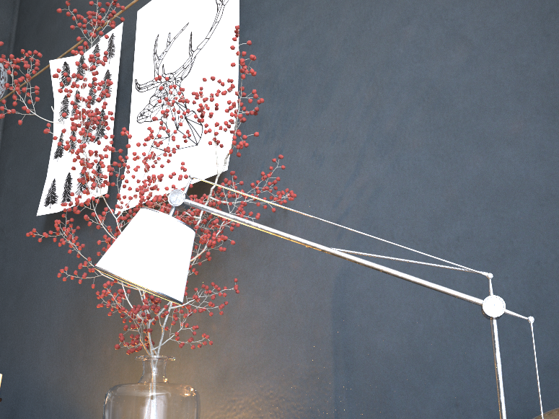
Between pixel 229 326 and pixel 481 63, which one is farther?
pixel 229 326

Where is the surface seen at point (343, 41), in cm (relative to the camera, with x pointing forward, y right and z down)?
(140, 14, -36)

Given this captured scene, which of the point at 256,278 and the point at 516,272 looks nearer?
the point at 516,272

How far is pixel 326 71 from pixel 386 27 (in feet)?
0.55

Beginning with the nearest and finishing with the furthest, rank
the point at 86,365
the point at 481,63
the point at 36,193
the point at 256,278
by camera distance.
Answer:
the point at 481,63 < the point at 256,278 < the point at 86,365 < the point at 36,193

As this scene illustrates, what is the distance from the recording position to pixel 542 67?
106 cm

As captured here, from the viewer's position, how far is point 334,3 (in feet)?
4.77

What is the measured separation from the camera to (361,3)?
1.39 metres

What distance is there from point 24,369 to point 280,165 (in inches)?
50.2

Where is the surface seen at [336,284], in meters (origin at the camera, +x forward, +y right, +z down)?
(1.26, 0.11, 0.15)

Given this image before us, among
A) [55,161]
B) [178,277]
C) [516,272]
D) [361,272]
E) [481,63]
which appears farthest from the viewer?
[55,161]

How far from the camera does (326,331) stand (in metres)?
1.25

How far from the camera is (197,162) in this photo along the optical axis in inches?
58.7

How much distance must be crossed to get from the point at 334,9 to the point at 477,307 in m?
0.76

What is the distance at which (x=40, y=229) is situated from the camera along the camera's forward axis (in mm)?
2288

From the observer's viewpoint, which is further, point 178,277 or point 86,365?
point 86,365

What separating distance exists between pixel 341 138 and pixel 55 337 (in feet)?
4.02

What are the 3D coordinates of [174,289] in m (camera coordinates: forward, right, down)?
(0.76, -0.12, 0.10)

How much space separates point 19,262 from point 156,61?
1050 mm

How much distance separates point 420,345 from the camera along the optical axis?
110 centimetres

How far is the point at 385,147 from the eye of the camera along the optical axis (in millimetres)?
1253

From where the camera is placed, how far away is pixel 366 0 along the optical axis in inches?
54.5

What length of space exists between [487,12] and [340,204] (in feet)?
1.46
